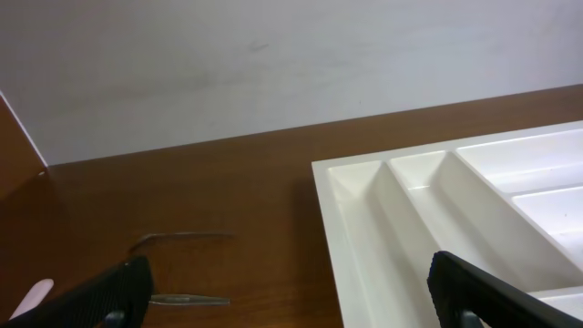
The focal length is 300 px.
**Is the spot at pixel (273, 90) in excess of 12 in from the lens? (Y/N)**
Y.

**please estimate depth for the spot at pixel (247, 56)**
Approximately 55.3 cm.

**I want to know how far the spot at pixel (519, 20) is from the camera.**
Approximately 54.1 cm.

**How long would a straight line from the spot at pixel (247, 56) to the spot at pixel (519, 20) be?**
Approximately 50.9 cm.

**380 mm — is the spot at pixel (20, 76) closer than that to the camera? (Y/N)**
N.

